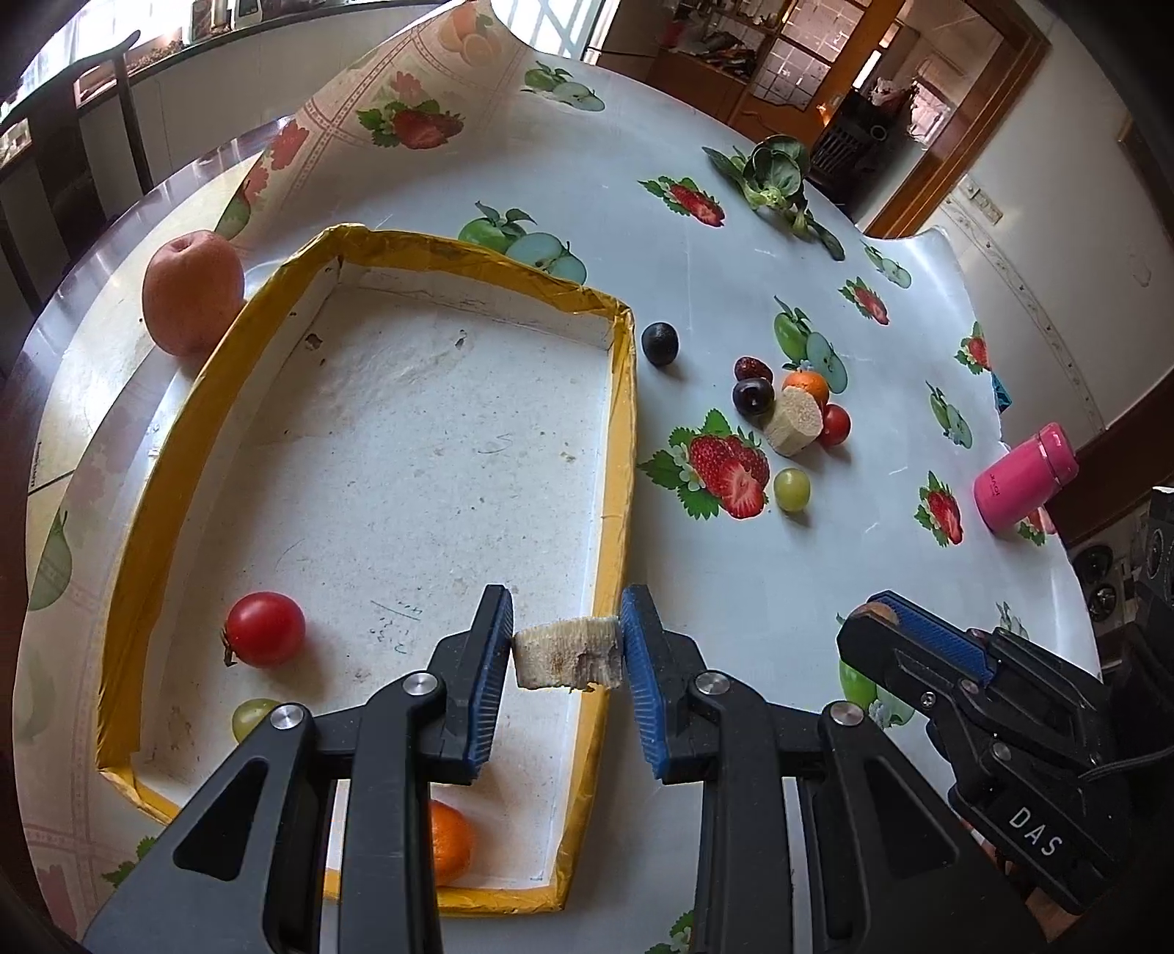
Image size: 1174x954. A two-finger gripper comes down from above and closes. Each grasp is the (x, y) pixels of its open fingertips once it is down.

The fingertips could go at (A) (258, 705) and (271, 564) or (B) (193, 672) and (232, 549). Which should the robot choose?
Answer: A

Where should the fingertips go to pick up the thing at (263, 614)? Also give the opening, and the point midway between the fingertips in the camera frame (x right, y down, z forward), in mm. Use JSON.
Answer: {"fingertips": [[252, 702], [288, 571]], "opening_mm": 58, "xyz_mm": [-120, 63, 147]}

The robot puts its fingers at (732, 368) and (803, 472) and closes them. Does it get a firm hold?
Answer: No

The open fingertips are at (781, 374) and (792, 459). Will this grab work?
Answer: Yes

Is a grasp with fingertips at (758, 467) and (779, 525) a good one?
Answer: No

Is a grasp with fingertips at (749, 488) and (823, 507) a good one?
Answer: Yes

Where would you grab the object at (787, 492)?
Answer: [[767, 461], [807, 525]]

